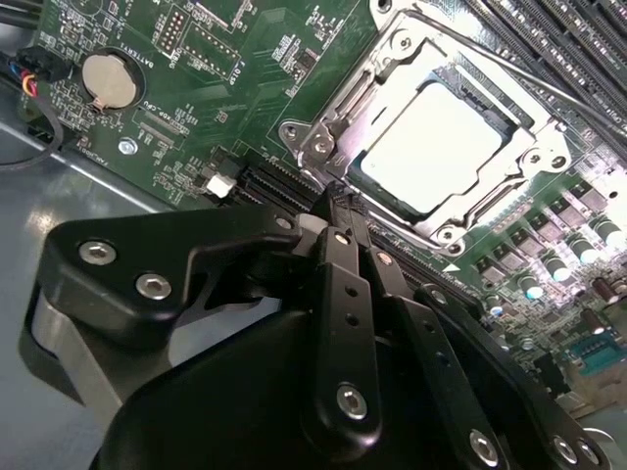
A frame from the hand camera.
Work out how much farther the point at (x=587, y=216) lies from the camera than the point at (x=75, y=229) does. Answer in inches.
Approximately 3.8 inches
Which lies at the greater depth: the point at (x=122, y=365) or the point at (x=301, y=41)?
The point at (x=301, y=41)
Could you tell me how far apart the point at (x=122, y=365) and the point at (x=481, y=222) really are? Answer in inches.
Approximately 6.1 inches
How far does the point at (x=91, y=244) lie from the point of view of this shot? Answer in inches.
Approximately 2.8 inches
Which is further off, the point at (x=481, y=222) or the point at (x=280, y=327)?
The point at (x=481, y=222)
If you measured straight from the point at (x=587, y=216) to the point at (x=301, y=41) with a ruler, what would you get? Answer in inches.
Approximately 5.6 inches
